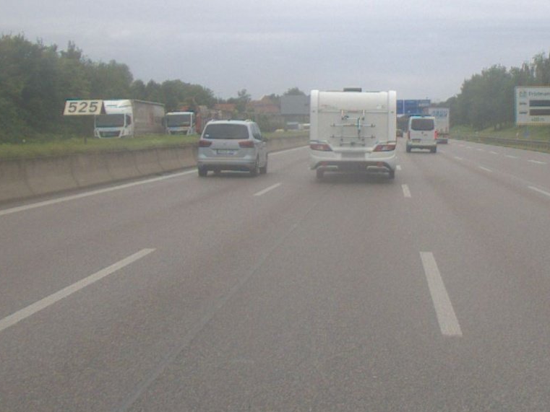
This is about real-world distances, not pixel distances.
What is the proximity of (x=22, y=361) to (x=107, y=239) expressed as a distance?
833 centimetres

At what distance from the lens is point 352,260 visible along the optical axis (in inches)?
532

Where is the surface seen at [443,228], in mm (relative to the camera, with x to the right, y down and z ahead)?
(2609, 337, 17975)

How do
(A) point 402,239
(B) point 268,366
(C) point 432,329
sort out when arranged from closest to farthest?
(B) point 268,366, (C) point 432,329, (A) point 402,239

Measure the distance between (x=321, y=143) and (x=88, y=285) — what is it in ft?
67.6

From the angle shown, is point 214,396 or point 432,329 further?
point 432,329

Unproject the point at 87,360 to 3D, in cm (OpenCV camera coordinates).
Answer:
(-121, 96, 789)

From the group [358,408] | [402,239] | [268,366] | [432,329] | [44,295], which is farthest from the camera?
[402,239]

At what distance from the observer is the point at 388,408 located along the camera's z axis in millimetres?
6423

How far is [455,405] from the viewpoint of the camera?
6.53 meters

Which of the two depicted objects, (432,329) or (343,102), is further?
(343,102)

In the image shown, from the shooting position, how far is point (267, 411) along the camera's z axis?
21.1ft

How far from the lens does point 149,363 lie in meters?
7.78

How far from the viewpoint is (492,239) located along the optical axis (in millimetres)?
16242

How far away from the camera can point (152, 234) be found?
16642mm

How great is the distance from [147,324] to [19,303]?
1.63m

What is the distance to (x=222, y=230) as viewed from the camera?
17.4 m

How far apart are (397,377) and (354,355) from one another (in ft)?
2.38

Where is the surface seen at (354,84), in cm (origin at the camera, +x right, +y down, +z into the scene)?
(238, -346, 3486)

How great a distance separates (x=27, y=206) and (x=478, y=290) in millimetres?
13161

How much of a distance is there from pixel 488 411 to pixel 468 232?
1088 cm

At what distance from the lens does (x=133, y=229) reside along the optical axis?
58.5 ft

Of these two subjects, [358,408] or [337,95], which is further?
[337,95]
